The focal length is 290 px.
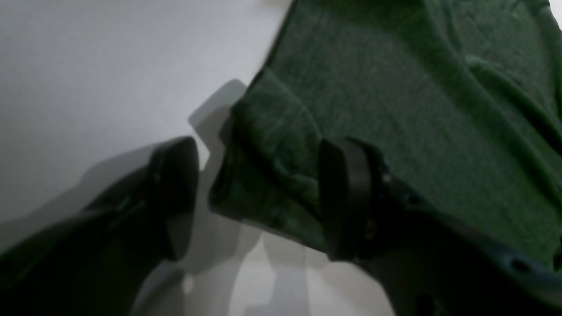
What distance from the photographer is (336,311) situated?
15.8cm

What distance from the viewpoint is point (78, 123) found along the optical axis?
10.1 centimetres

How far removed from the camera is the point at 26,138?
0.094 metres

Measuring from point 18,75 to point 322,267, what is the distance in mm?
153

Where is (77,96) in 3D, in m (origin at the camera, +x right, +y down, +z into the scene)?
(-0.074, -0.022, 0.102)

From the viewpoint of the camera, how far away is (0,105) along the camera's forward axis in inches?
3.57

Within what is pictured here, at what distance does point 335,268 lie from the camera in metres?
0.159

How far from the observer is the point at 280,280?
14.1cm

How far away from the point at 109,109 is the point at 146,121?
1.4cm

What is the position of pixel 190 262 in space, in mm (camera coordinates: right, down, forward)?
(-39, 45, 120)

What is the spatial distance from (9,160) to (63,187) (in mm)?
18

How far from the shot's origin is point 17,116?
0.093m

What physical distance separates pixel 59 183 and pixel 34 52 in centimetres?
4.6

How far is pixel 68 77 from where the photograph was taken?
0.330 feet

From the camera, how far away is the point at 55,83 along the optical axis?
0.323 ft

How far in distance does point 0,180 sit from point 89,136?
30mm

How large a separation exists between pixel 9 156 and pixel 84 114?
0.089 ft

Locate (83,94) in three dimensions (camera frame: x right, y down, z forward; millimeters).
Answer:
(-72, -23, 103)
